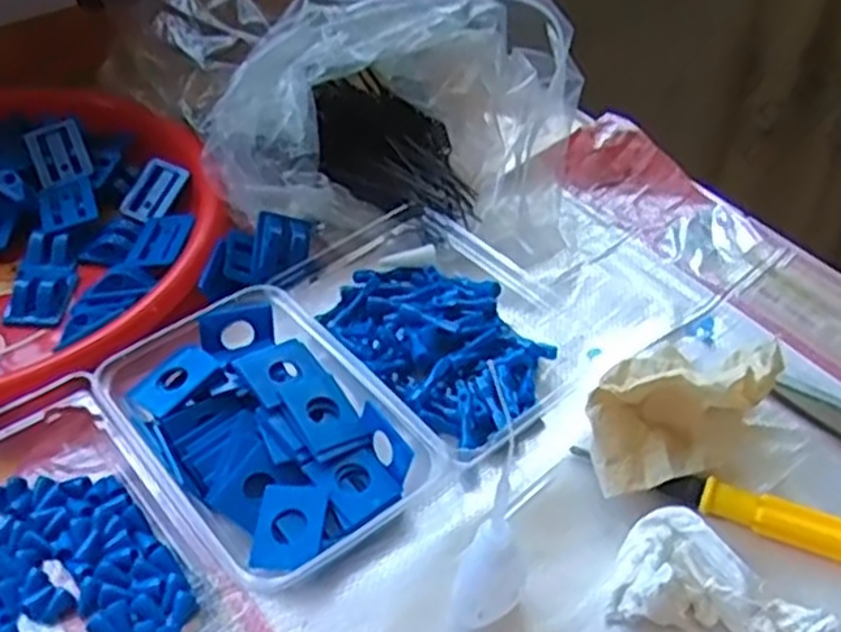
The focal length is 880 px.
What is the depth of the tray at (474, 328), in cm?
50.6
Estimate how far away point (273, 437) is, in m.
0.424
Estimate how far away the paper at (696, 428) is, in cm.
43.9
